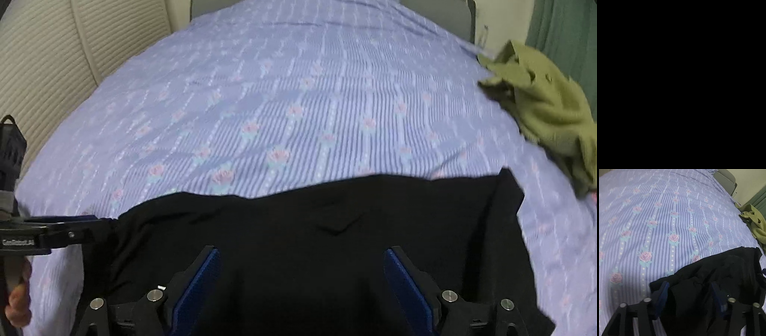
From where this photo was taken, how far away is the black pants near column 720, row 275? (in centimeters) A rough figure will do. Answer: approx. 17 centimetres
Estimate the real-world distance between the point at column 719, row 297 and the point at column 700, row 308. (in centimeters) A rough figure will do. Answer: approx. 6 centimetres
Could you work out the distance between the point at column 740, row 192 and the black pants near column 720, row 275? (in centimeters) A rough figure will do. Answer: approx. 215 centimetres
How much farther into the scene does the point at column 701, row 227 lie than the point at column 683, row 323? (in centimeters) A rough figure will do. Answer: approx. 15 centimetres
Length of the straight line joining the point at column 740, row 252 and the point at column 626, row 299? (in centimeters) A rough figure will do. Answer: approx. 34 centimetres
